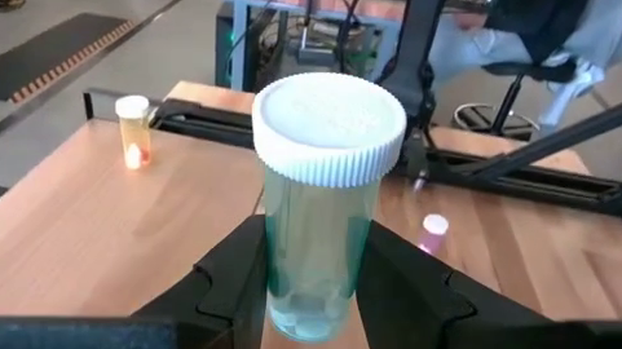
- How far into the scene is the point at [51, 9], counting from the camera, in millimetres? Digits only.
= 3244
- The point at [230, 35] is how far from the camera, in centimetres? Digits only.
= 212.0
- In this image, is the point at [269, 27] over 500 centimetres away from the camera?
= No.
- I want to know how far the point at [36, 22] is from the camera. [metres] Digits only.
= 3.000
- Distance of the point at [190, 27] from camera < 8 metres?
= Yes.
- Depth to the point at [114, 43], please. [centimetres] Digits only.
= 288.5
